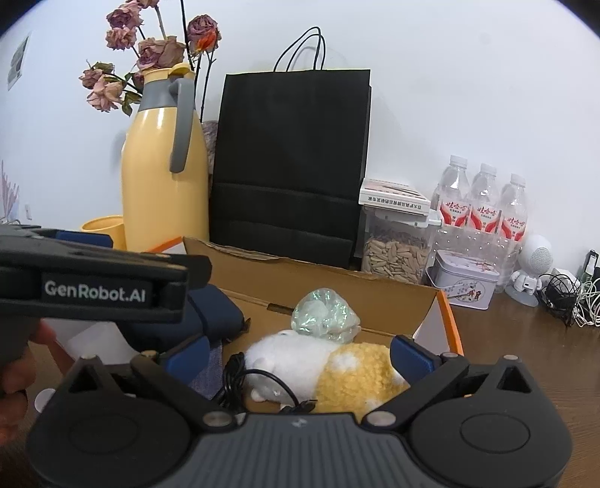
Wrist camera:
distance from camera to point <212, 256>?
35 cm.
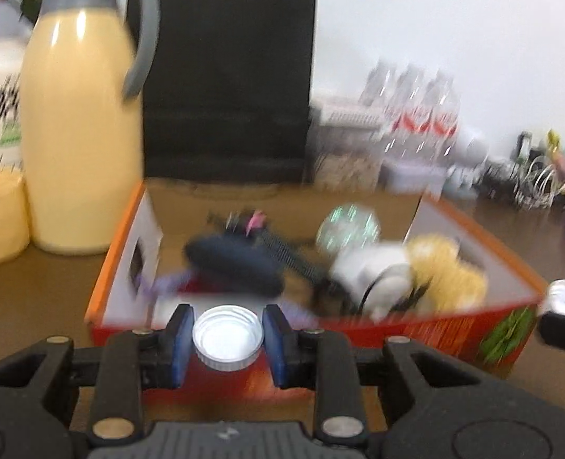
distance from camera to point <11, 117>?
37 cm.
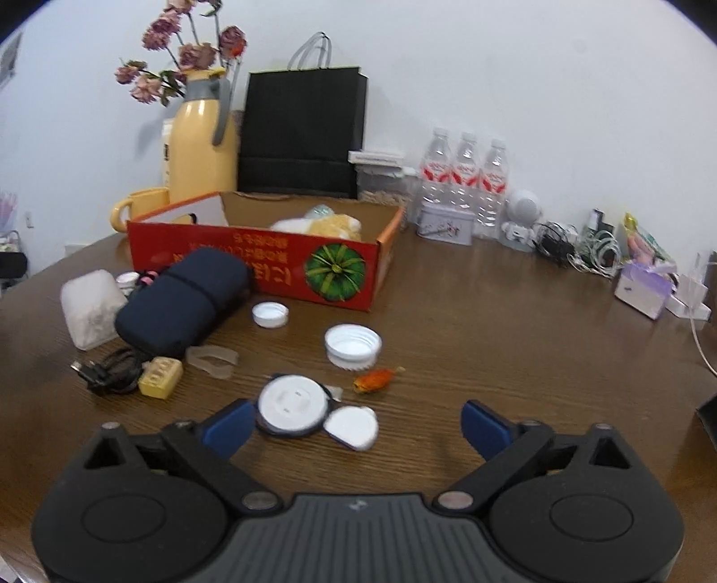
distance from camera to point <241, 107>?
66 cm.
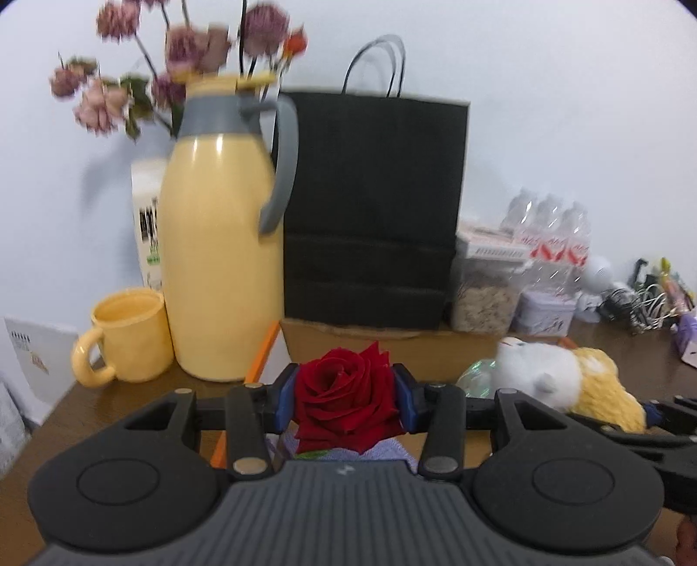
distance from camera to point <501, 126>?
47 cm.
